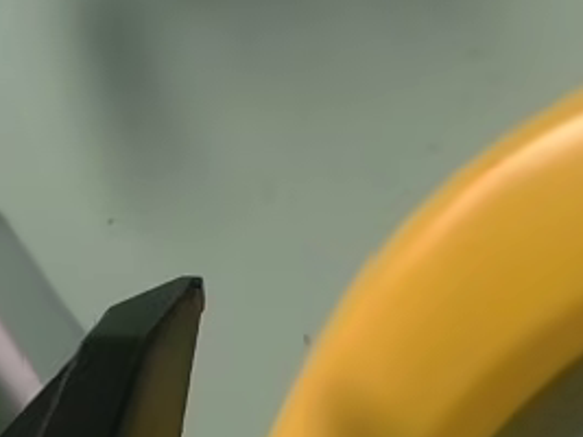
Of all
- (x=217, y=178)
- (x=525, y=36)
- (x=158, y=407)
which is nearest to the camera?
(x=158, y=407)

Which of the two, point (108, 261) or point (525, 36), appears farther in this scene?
point (108, 261)

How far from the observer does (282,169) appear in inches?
7.72

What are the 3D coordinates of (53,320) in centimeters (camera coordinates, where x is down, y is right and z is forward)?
(2.8, -6.4, 23.9)

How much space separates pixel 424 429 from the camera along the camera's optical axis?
12.8cm

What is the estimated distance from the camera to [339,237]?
0.184 meters

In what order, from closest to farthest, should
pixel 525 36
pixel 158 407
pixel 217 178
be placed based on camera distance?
pixel 158 407
pixel 525 36
pixel 217 178

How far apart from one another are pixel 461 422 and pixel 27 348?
153 millimetres

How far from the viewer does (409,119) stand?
0.178 m

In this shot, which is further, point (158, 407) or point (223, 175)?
point (223, 175)

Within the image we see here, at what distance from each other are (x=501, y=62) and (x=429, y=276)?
62 millimetres

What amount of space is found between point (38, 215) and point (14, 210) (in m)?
0.011

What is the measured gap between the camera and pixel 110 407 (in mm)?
93

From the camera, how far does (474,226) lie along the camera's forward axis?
0.393 ft

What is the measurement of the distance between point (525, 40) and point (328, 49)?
0.153ft

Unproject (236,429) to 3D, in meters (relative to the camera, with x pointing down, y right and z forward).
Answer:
(0.048, -0.012, 0.195)

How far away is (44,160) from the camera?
0.249 meters

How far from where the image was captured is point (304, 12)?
0.199 meters

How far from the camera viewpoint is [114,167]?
23.1 cm

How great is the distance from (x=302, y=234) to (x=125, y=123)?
0.218 feet

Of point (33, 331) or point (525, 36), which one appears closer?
point (525, 36)

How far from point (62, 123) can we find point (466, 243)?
15.5cm

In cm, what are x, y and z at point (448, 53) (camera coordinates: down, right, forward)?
(-3.3, 3.2, 17.5)
